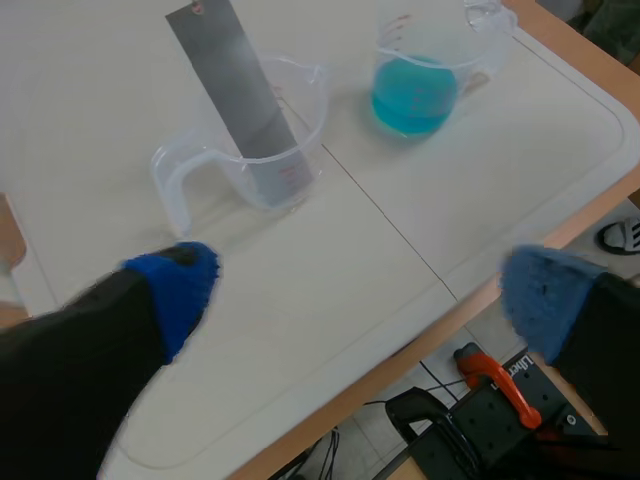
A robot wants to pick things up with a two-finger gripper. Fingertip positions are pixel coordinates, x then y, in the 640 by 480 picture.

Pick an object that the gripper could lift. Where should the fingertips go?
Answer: [[236, 148], [260, 210]]

